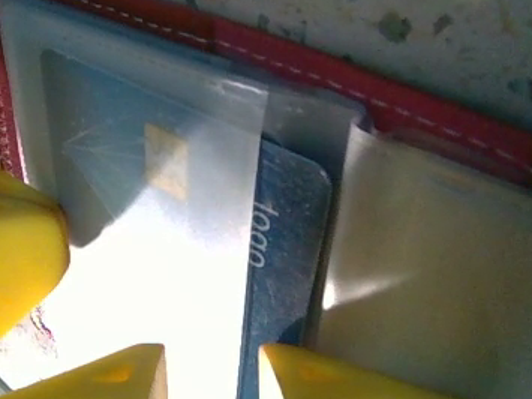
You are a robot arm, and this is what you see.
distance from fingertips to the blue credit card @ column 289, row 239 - 1.1 in.
